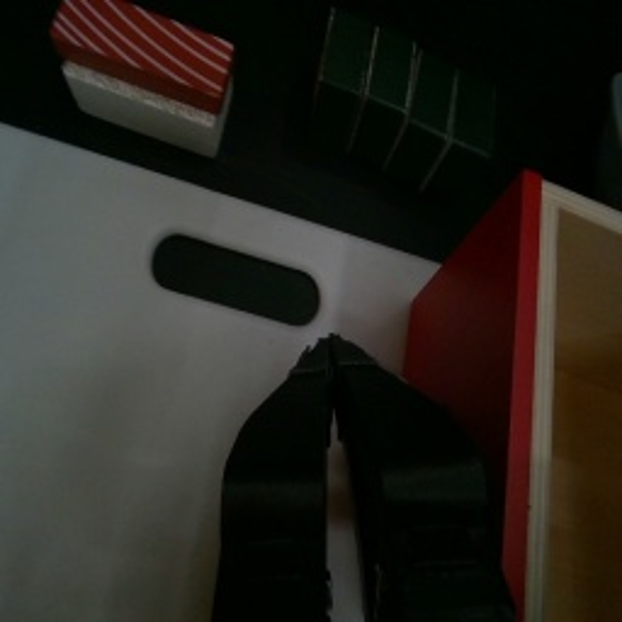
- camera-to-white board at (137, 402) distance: 7.7 inches
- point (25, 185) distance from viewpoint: 8.4 inches
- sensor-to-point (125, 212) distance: 8.6 inches
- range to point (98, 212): 8.5 inches
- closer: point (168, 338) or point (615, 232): Point (615, 232)
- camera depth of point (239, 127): 9.7 inches
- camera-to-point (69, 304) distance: 7.9 inches
